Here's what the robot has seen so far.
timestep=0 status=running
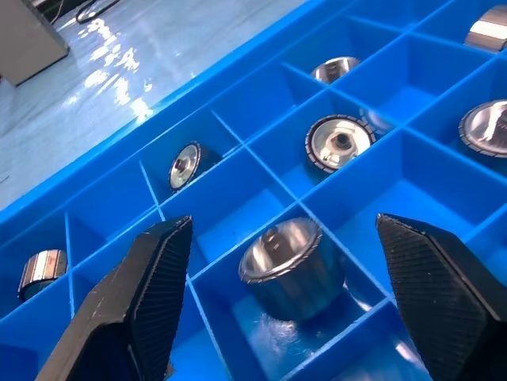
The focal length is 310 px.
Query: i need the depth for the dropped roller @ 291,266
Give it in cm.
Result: 11.6 centimeters from the camera.
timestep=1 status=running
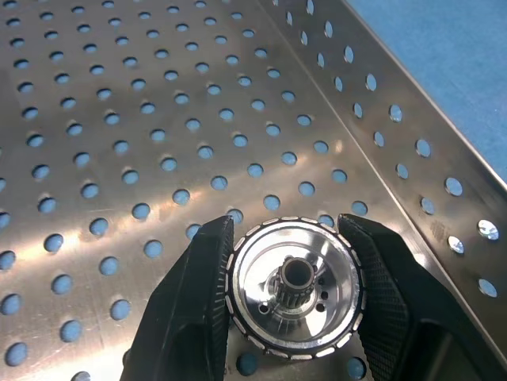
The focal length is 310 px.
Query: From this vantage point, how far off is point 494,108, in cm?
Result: About 16.3 centimeters from the camera.
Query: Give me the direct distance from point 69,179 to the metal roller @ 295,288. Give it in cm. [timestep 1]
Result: Estimated: 11.3 centimeters.
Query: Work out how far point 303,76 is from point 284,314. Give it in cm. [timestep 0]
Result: Straight line: 13.1 centimeters.
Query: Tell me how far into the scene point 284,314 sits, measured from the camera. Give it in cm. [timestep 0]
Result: Close to 12.5 centimeters.
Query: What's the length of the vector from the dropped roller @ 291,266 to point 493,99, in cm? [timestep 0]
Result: Estimated: 13.2 centimeters.
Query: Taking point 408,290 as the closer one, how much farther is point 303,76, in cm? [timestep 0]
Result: The gap is 9.8 centimeters.
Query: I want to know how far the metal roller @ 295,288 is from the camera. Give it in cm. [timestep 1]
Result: Its depth is about 7.5 centimeters.
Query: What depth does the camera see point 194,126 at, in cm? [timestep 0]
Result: 19.0 centimeters from the camera.
